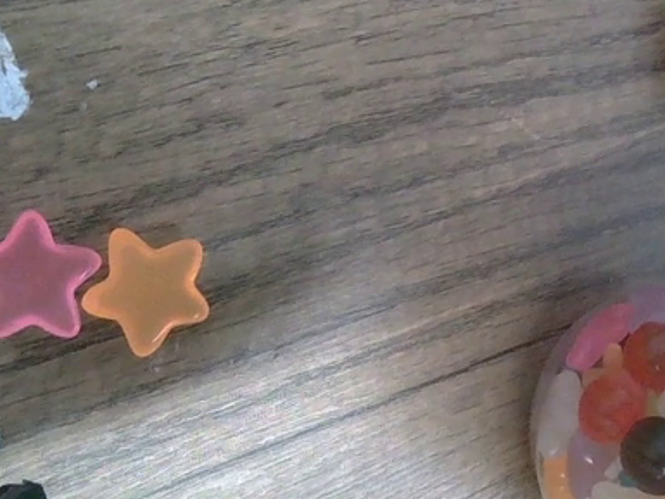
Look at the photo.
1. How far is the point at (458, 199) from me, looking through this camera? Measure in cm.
About 15 centimetres.
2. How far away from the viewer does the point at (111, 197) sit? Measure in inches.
The point at (111, 197) sits about 5 inches away.
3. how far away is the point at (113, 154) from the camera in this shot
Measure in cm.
Looks like 12 centimetres.
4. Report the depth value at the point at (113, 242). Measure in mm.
Its depth is about 119 millimetres.
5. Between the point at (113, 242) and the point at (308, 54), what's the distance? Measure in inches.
~2 inches
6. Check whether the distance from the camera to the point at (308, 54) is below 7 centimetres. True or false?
False.
